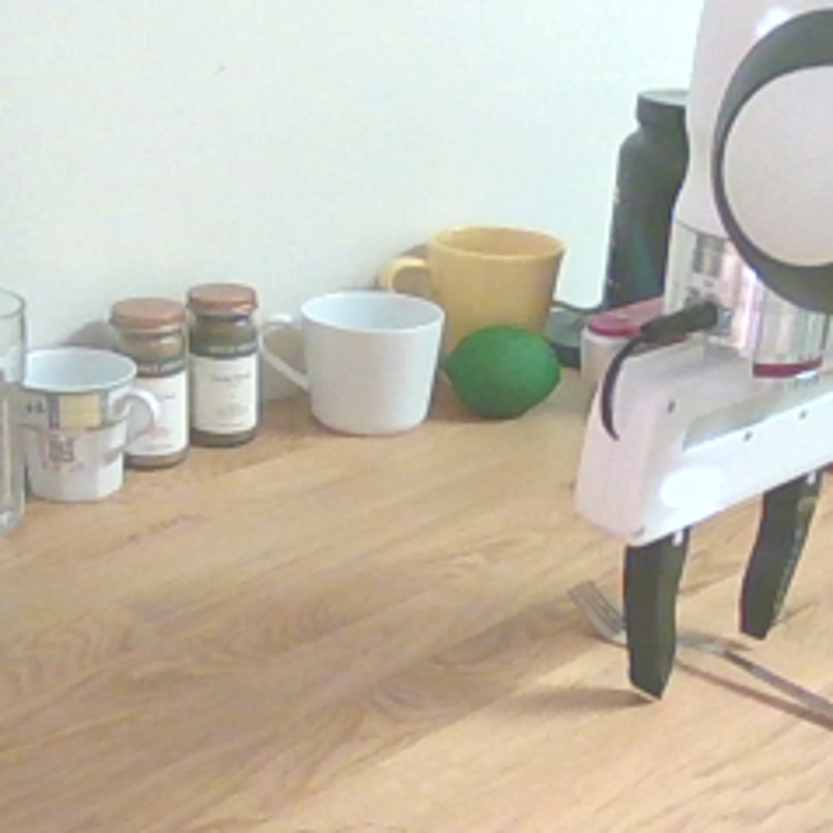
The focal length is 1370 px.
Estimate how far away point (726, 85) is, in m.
0.552
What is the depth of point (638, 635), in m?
0.658
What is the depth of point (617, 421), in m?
0.573
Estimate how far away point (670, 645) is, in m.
0.650
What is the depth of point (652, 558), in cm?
62.7
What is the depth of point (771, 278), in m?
0.478
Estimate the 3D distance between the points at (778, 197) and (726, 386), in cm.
15.0
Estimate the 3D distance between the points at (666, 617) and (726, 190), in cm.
23.3
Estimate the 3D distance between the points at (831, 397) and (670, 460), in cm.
12.3
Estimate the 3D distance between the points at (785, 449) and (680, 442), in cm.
8.7
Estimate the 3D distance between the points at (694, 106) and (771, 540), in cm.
23.1
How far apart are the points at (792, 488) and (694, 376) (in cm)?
13.7
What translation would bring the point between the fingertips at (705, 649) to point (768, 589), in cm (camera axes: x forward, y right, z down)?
0.9, 3.5, -3.0
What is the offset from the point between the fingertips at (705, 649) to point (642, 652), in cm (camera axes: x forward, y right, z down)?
-3.5, -3.9, -0.2
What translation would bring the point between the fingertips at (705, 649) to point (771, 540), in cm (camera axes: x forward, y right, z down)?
-0.1, 3.4, -5.5
